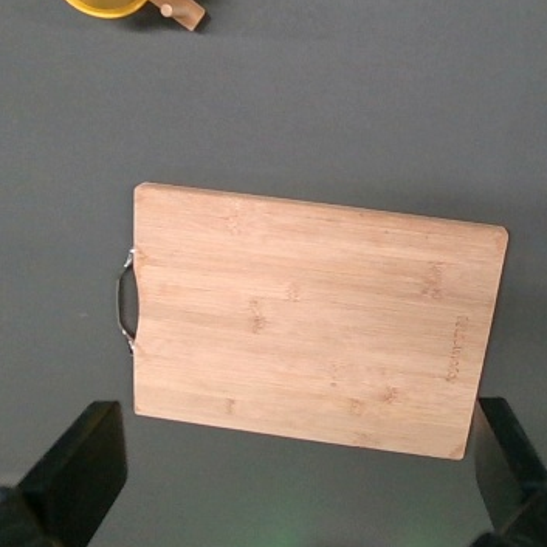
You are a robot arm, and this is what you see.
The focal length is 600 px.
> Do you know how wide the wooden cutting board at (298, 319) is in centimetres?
32.3
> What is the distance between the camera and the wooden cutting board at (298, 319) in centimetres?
55.5
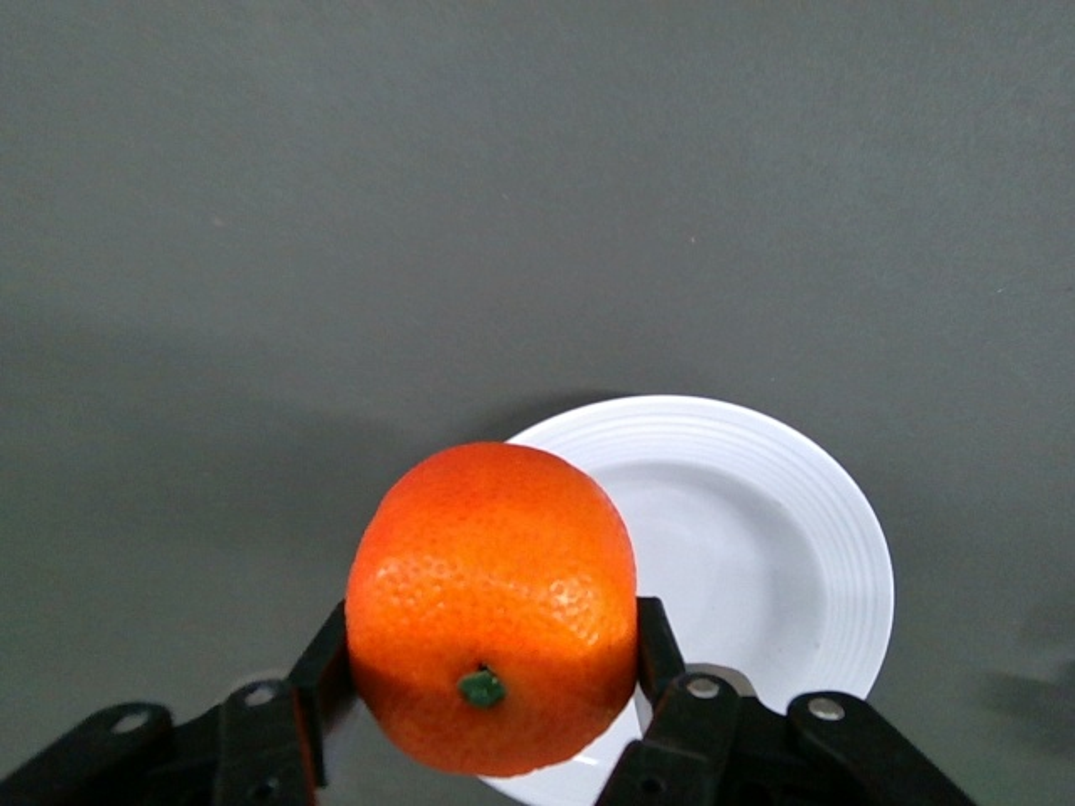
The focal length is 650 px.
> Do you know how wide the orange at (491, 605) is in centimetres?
5.9
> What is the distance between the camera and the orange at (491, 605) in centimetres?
12.1
